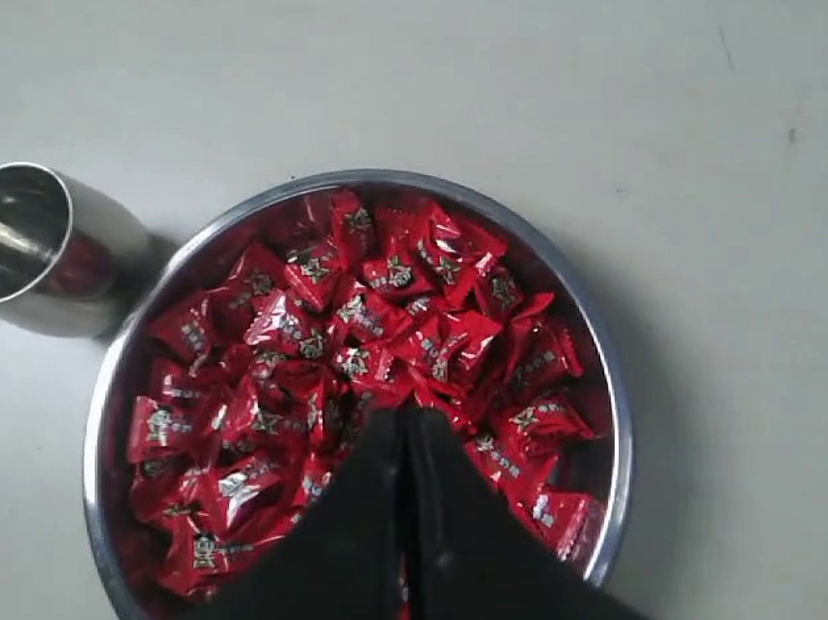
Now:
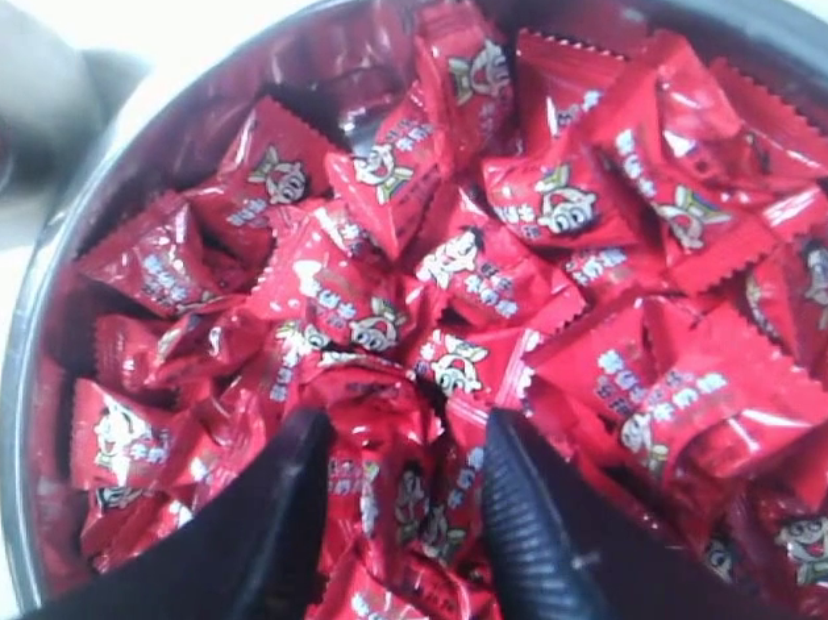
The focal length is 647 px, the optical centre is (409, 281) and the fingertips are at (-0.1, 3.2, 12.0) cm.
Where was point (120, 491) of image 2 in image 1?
[155, 464]
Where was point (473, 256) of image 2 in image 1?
[360, 306]
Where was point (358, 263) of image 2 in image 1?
[303, 313]
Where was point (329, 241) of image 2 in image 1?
[289, 302]
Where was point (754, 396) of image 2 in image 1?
[477, 333]
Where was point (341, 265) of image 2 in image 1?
[295, 312]
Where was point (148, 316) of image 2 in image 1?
[179, 360]
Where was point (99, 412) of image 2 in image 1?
[150, 412]
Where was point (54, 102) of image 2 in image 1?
[135, 252]
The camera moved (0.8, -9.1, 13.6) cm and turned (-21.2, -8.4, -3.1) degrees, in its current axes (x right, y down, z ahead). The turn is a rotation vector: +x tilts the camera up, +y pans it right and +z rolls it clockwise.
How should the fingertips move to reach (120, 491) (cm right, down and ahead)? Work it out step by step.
In image 1: (155, 464)
Lens distortion: small
Corrected for the turn = (155, 464) rotated by (21.2, 8.4, 3.1) degrees = (263, 206)
Shift in y = 206 - 491 = -285 px
Pixels from centre = 206 - 281 = -75 px
Depth = (focal length * move down - pixels from centre * move ahead) / shift = (647 * (-9.1) - (-75) * 13.6) / (-285) = (-5887.7 - (-1020)) / (-285) = -4867.7 / (-285) = 17.1 cm
Right of the camera = (x - centre x) * depth / focal length = (120 - 409) * 17.1 / 647 = -7.6 cm
Down from the camera = (y - centre y) * depth / focal length = (491 - 281) * 17.1 / 647 = 5.6 cm
From the fingertips = (right, down, depth) - fingertips = (-7.6, 5.6, 17.1) - (-0.1, 3.2, 12.0) = (-7.5, 2.4, 5.1) cm
Would the fingertips close on that exact spot? no
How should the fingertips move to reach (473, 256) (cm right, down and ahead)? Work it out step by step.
In image 1: (360, 306)
Lens distortion: small
Corrected for the turn = (360, 306) rotated by (21.2, 8.4, 3.1) degrees = (461, 58)
Shift in y = 58 - 256 = -198 px
Pixels from centre = 58 - 281 = -223 px
Depth = (focal length * move down - pixels from centre * move ahead) / shift = (647 * (-9.1) - (-223) * 13.6) / (-198) = (-5887.7 - (-3032.8)) / (-198) = -2854.9 / (-198) = 14.4 cm
Right of the camera = (x - centre x) * depth / focal length = (473 - 409) * 14.4 / 647 = 1.4 cm
Down from the camera = (y - centre y) * depth / focal length = (256 - 281) * 14.4 / 647 = -0.6 cm
From the fingertips = (right, down, depth) - fingertips = (1.4, -0.6, 14.4) - (-0.1, 3.2, 12.0) = (1.5, -3.8, 2.4) cm
Would the fingertips close on that exact spot? no
